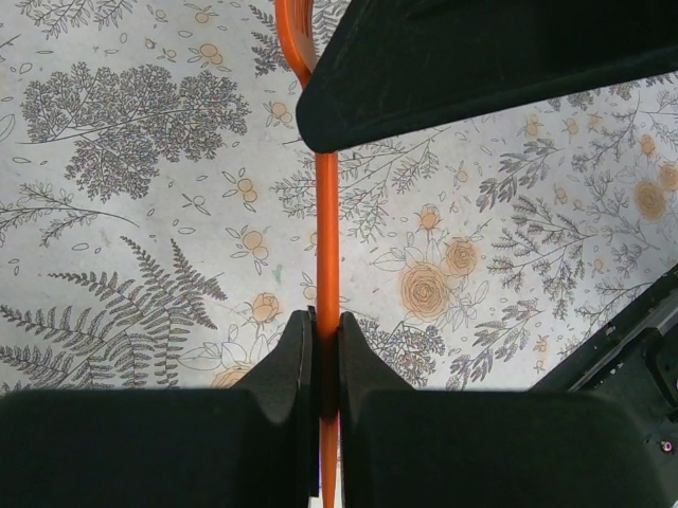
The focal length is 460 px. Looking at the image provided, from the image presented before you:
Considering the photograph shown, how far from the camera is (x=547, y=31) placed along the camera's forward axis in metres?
0.085

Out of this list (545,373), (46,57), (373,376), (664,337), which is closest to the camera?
(373,376)

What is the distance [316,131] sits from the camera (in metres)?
0.105

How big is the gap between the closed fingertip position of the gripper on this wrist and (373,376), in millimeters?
61

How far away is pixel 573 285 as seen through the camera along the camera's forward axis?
37.9cm

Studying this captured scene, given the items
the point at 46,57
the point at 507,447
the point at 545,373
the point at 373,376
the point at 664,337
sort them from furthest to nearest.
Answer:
1. the point at 664,337
2. the point at 545,373
3. the point at 46,57
4. the point at 373,376
5. the point at 507,447

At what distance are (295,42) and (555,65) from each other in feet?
0.191

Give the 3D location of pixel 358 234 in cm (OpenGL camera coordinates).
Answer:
(1.4, 1.4, -32.0)

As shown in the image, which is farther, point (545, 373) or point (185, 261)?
point (545, 373)

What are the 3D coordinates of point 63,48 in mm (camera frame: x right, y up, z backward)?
(-169, 126, -275)

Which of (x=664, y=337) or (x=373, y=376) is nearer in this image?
(x=373, y=376)

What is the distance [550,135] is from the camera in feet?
1.307

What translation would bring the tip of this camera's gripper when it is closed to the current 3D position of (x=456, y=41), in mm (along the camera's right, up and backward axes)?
(27, 62, 59)

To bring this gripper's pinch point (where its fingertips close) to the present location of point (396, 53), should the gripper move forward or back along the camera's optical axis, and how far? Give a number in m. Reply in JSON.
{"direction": "back", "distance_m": 0.054}

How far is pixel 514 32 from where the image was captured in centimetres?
8.7

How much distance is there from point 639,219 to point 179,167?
400 mm

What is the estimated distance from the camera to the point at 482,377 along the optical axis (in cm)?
33.5

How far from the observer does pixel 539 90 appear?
0.085m

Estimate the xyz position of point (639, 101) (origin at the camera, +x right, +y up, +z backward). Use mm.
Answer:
(294, 150, -446)

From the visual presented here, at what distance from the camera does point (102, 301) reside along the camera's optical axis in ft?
0.850

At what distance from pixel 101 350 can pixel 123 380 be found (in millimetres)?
21

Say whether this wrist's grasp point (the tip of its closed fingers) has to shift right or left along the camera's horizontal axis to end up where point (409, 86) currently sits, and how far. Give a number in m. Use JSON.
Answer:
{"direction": "right", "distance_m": 0.018}

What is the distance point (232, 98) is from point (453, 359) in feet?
0.784

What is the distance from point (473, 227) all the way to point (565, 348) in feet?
0.411

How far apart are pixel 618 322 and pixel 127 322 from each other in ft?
1.271

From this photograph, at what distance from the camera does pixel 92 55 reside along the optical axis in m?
0.280
